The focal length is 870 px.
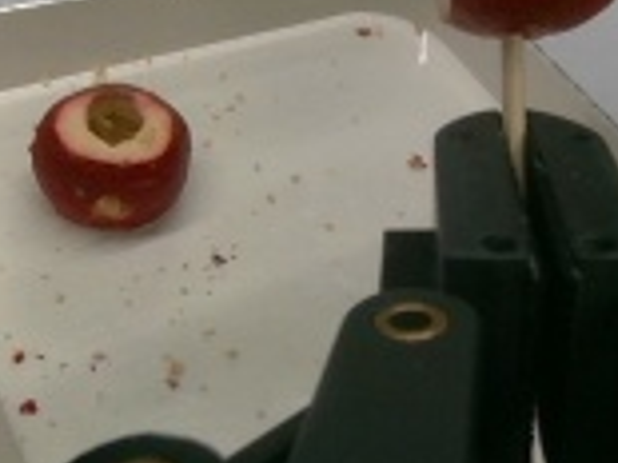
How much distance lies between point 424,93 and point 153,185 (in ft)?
0.268

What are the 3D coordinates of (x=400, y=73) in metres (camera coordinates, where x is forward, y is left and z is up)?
(0.223, -0.024, 0.041)

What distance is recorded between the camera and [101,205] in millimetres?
169

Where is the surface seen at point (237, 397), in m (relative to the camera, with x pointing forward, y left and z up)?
(0.161, 0.012, -0.029)

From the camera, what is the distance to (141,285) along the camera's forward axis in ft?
0.561

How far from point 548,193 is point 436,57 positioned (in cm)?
15.2

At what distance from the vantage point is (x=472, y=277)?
0.250 ft

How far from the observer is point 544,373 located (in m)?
0.082

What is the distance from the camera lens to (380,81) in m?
0.219

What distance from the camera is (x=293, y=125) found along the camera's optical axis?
20.4 cm

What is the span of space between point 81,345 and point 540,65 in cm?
12.6

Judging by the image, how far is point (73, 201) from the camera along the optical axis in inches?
6.65

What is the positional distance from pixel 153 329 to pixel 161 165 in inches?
1.19

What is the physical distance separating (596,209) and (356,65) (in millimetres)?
149

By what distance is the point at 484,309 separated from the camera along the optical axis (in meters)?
0.077

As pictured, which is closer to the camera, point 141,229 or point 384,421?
point 384,421

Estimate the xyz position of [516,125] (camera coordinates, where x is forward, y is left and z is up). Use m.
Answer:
(0.095, -0.023, 0.012)

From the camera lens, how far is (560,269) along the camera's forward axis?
0.255 ft
